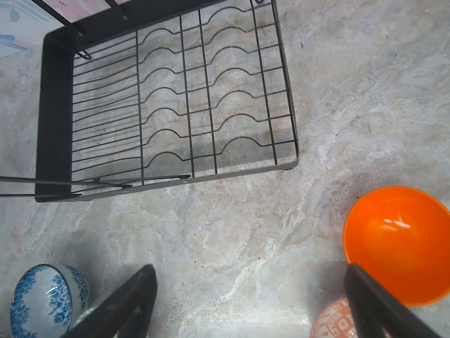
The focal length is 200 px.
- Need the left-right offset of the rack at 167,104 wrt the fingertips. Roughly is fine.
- 14 centimeters to the left.
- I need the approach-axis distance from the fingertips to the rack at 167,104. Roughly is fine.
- 30 centimeters.
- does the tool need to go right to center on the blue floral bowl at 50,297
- No.
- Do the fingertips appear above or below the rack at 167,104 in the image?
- Below.
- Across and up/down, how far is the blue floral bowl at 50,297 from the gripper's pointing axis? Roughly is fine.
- 34 centimeters to the left; 26 centimeters down.
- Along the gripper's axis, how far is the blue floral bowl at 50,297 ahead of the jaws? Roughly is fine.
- 15 centimeters.
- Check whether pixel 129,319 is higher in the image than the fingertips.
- No.
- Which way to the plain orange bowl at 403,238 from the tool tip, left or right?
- Right.
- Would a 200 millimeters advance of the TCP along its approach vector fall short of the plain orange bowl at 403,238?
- No.
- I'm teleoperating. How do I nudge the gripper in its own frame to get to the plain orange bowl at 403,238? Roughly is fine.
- 18 centimeters to the right; 10 centimeters down; 11 centimeters forward.
